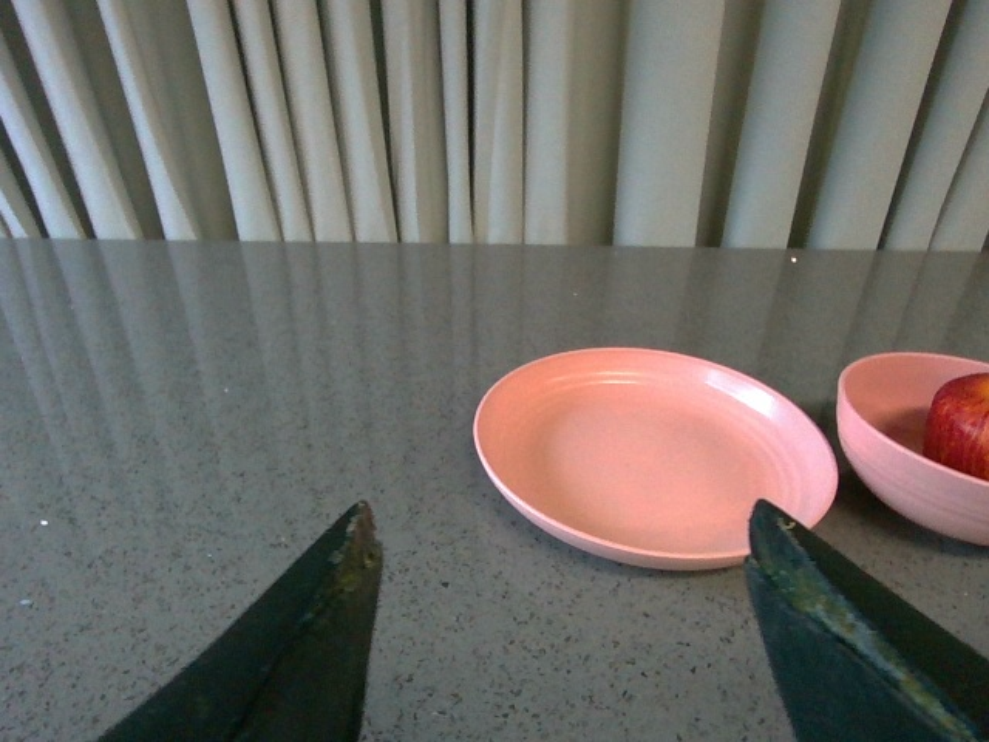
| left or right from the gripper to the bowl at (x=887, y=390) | right |
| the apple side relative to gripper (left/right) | right |
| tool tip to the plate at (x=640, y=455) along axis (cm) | 21.1 |
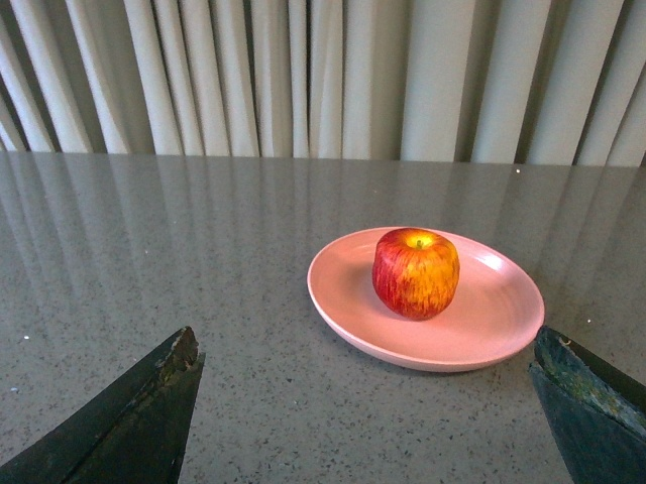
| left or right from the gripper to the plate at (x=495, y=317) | right |
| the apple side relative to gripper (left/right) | right |
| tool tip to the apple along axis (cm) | 17.1 |
